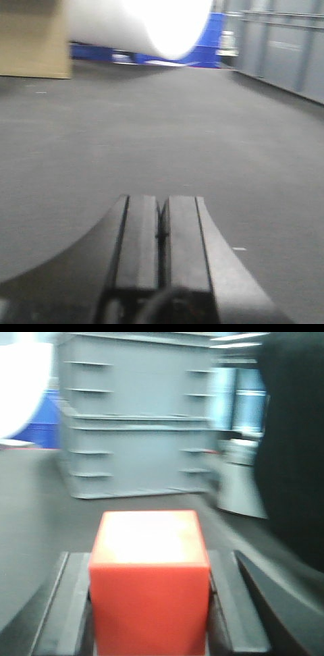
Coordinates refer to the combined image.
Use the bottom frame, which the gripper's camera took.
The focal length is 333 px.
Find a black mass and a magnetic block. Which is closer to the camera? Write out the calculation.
Black mass: pixel (311, 453), depth ≈ 57.9 cm
Magnetic block: pixel (150, 591), depth ≈ 8.7 cm
Compare the depths: 8.7 < 57.9
Answer: magnetic block
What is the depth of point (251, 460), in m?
0.81
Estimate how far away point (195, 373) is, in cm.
89.7
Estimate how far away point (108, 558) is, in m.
0.09
